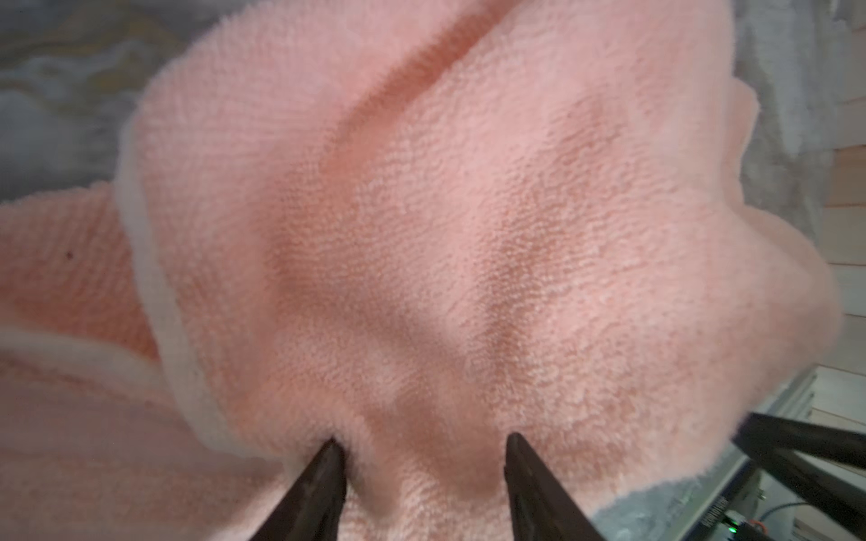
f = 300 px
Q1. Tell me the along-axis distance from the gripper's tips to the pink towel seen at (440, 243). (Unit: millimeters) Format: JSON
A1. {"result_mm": 23}

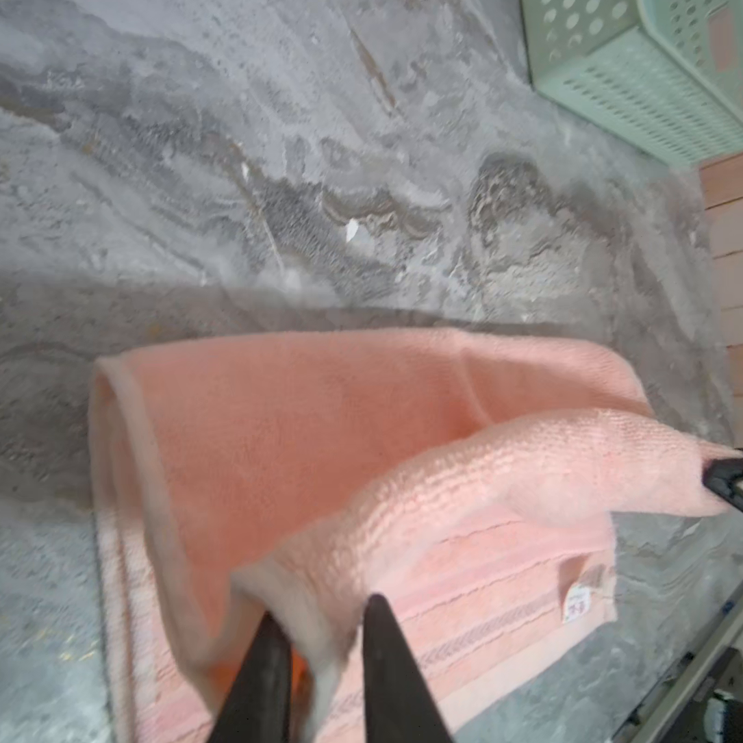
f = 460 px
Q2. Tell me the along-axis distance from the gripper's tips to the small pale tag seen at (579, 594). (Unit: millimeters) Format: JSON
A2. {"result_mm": 146}

